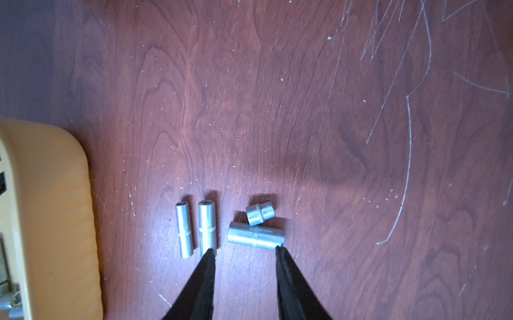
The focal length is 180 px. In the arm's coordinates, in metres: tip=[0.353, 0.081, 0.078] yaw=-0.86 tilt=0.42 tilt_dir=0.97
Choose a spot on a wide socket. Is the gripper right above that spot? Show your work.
Wide socket: at (255, 236)
Spot straight below the gripper: (258, 220)
Gap right in the picture: about -0.003 m
Gap up in the picture: about -0.014 m
Picture right, in the arm's axes = (cos(yaw), sin(yaw)) = (cos(-0.86), sin(-0.86)) = (0.652, -0.758)
Picture up, in the arm's axes = (-sin(yaw), cos(yaw)) = (0.758, 0.652)
Move = gap right * picture right + gap up * picture up = -0.003 * (0.652, -0.758) + (-0.014) * (0.758, 0.652) = (-0.013, -0.007) m
Target = tip + move = (0.353, 0.081) + (-0.013, -0.007) = (0.340, 0.074) m
Distance to move = sqrt((-0.013)^2 + (-0.007)^2) = 0.015 m
Lined up (within 0.02 m)? 0.015 < 0.02, so yes
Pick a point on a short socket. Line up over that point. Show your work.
Short socket: at (260, 212)
Spot straight below the gripper: (258, 220)
Gap right in the picture: about 0.001 m
Gap up in the picture: about 0.006 m
Picture right, in the arm's axes = (cos(yaw), sin(yaw)) = (cos(-0.86), sin(-0.86)) = (0.652, -0.758)
Picture up, in the arm's axes = (-sin(yaw), cos(yaw)) = (0.758, 0.652)
Move = gap right * picture right + gap up * picture up = 0.001 * (0.652, -0.758) + 0.006 * (0.758, 0.652) = (0.005, 0.003) m
Target = tip + move = (0.353, 0.081) + (0.005, 0.003) = (0.358, 0.084) m
Distance to move = sqrt(0.005^2 + 0.003^2) = 0.006 m
Lined up before moving (within 0.02 m)? 0.006 < 0.02, so yes
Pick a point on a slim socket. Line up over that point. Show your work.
Slim socket: at (208, 224)
Spot straight below the gripper: (258, 220)
Gap right in the picture: about -0.043 m
Gap up in the picture: about -0.007 m
Picture right, in the arm's axes = (cos(yaw), sin(yaw)) = (cos(-0.86), sin(-0.86)) = (0.652, -0.758)
Picture up, in the arm's axes = (-sin(yaw), cos(yaw)) = (0.758, 0.652)
Move = gap right * picture right + gap up * picture up = -0.043 * (0.652, -0.758) + (-0.007) * (0.758, 0.652) = (-0.033, 0.028) m
Target = tip + move = (0.353, 0.081) + (-0.033, 0.028) = (0.320, 0.109) m
Distance to move = sqrt((-0.033)^2 + 0.028^2) = 0.043 m
Lined up before moving (within 0.02 m)? 0.043 >= 0.02, so no
